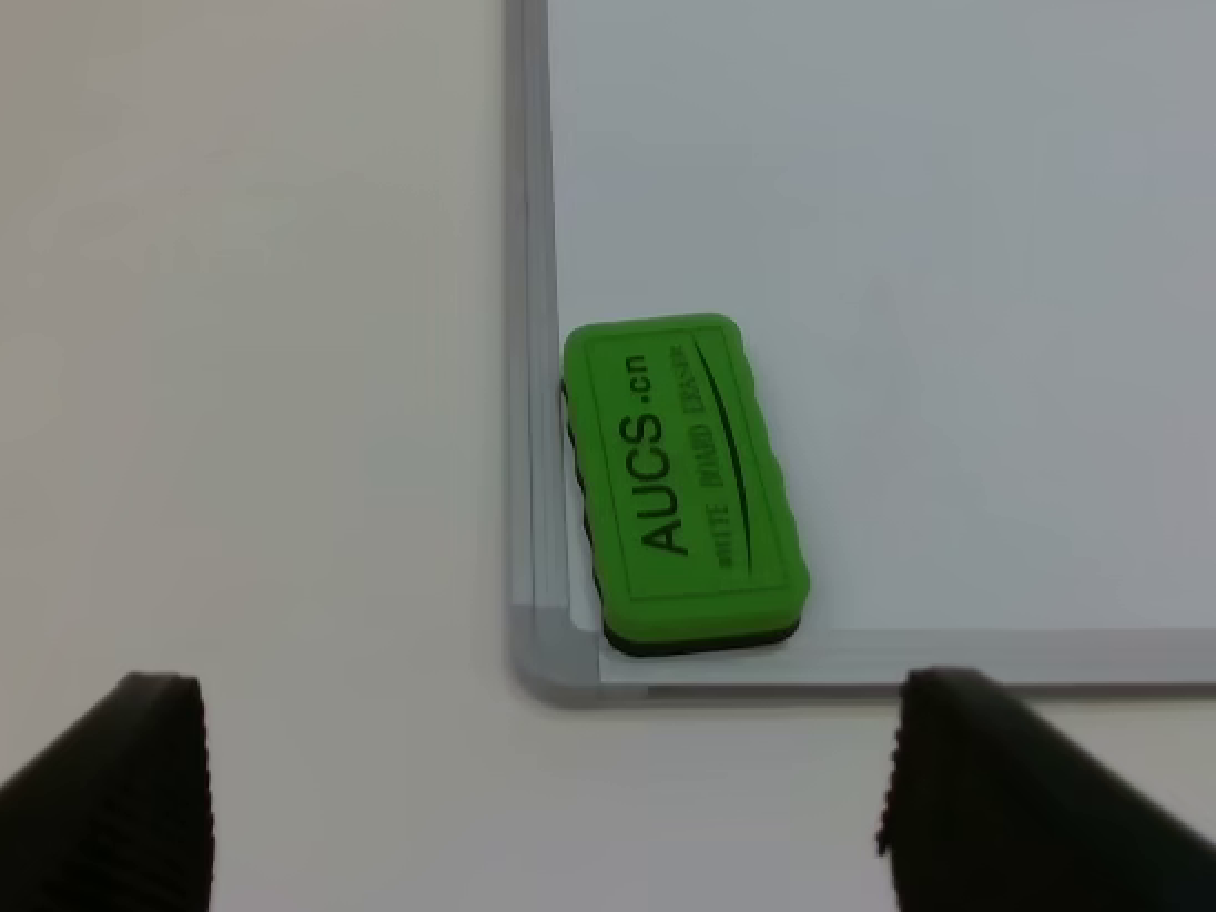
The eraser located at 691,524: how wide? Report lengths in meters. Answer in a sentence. The real-world width of the eraser located at 691,524 is close to 0.056 m.
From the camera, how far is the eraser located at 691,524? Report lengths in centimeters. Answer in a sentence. The eraser located at 691,524 lies at roughly 36.8 cm from the camera.
